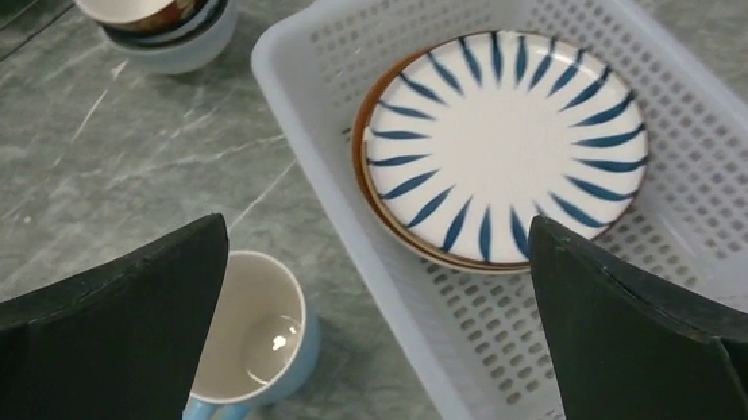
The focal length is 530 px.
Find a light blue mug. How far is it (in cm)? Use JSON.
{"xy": [262, 347], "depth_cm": 37.3}
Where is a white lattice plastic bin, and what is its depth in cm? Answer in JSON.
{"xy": [721, 220], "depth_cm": 36.8}
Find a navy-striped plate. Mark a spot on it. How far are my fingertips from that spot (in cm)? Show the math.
Where the fingertips would meet: at (374, 229), depth ≈ 14.9 cm
Navy-striped plate: at (498, 128), depth ≈ 40.3 cm
Forward = object depth − fingertip depth = 40.3 − 14.9 = 25.4 cm
Right of the fingertips ≈ 8.5 cm
Down from the fingertips ≈ -4.4 cm
Total distance = √(forward² + right² + down²) = √(25.4² + 8.5² + (-4.4)²) = 27.1 cm
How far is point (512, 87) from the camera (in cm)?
41.8
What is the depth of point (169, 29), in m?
0.419
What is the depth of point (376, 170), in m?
0.390
